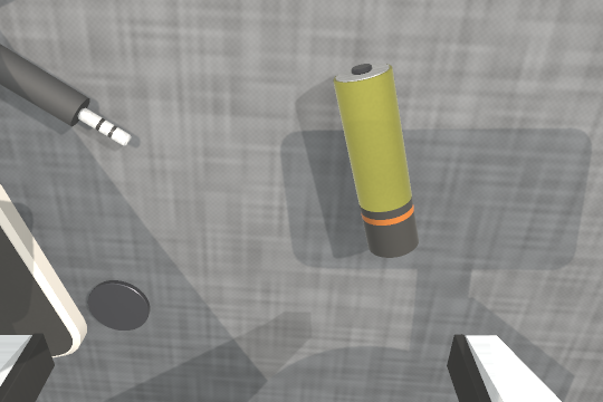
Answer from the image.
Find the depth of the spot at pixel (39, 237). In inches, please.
About 5.9 in.
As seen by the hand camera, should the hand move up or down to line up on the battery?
It's up.
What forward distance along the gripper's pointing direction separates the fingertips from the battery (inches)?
The battery is 1.2 in ahead.
